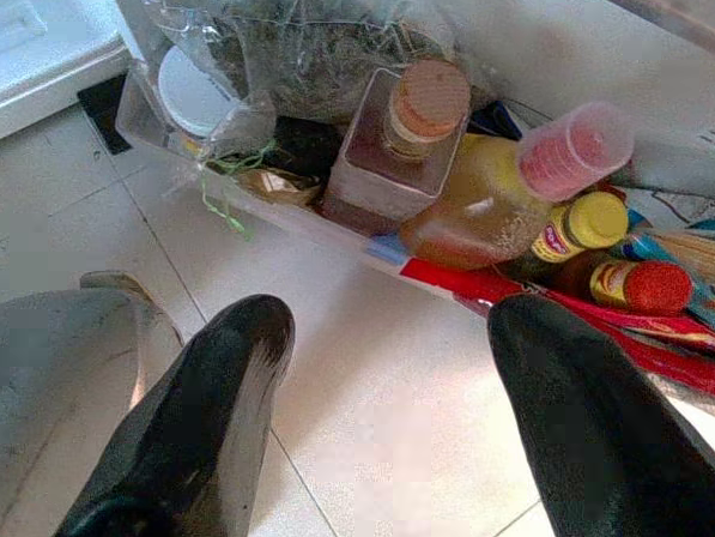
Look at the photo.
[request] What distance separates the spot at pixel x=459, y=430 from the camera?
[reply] 564mm
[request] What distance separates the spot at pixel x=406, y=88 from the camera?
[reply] 210mm
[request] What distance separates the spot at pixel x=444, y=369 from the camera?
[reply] 567mm
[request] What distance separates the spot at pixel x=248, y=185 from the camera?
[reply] 336mm
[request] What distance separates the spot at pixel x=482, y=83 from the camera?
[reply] 310mm
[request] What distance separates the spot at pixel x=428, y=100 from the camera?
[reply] 210mm
